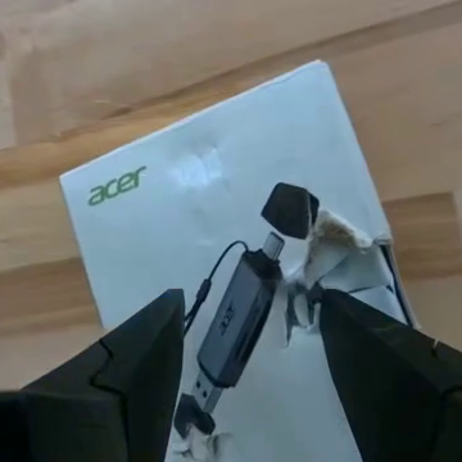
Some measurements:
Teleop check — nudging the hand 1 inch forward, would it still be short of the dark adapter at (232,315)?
No.
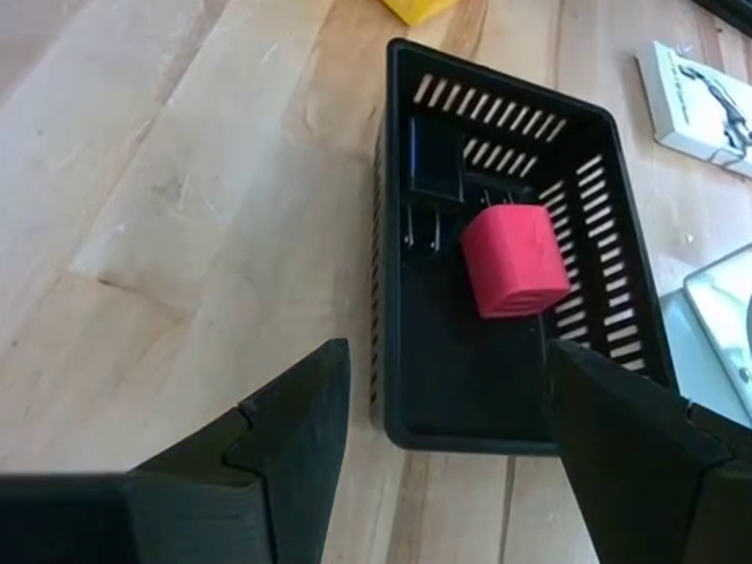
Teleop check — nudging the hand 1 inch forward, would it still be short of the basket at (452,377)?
Yes.
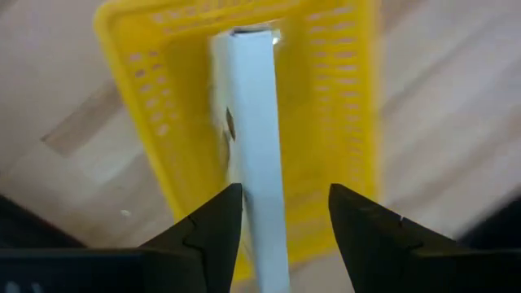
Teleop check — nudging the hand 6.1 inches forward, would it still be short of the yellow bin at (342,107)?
No.
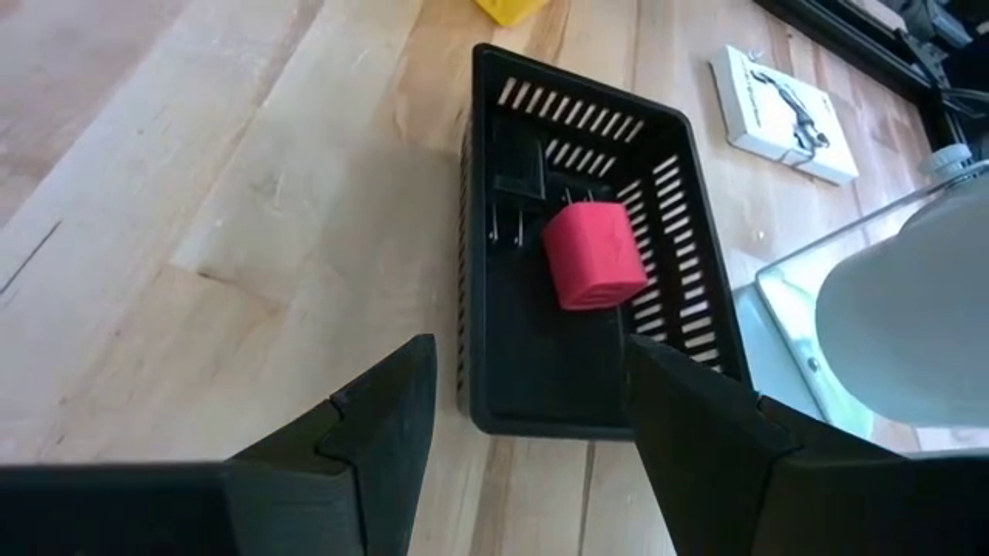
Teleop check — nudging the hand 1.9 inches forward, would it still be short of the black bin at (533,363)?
Yes.
